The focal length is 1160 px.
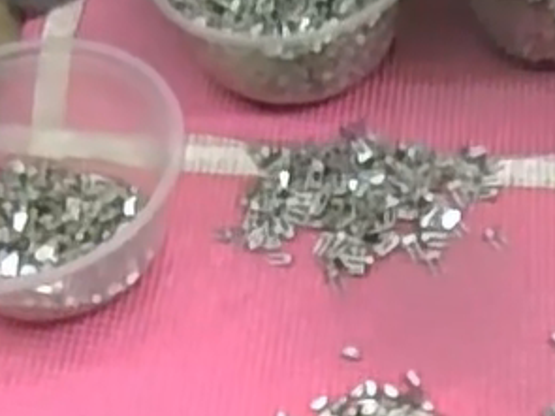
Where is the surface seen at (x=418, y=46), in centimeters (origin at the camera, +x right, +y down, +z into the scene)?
(6.2, -7.1, 51.1)

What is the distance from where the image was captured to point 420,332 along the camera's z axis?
0.433 m

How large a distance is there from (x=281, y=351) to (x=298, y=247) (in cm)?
4.7

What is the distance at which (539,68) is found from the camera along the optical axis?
1.649 ft

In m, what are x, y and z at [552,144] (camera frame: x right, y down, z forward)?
(0.116, -0.027, 0.484)

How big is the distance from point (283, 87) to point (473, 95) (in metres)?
0.084

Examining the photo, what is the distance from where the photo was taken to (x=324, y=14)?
1.539 ft

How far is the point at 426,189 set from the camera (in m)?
0.469

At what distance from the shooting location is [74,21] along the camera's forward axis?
21.76 inches

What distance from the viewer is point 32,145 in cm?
51.1

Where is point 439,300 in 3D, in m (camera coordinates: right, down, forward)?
(0.062, 0.035, 0.441)

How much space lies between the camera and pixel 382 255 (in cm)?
45.5

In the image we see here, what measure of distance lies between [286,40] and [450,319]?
129 mm

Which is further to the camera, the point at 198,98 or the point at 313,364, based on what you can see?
the point at 198,98

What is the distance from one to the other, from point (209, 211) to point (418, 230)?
86mm

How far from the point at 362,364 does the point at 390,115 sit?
0.399 ft

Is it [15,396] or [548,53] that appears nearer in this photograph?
[15,396]

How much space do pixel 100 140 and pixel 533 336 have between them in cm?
19.7

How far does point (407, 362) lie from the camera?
16.69 inches

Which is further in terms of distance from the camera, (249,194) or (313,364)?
(249,194)

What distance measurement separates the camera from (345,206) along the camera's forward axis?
0.467m
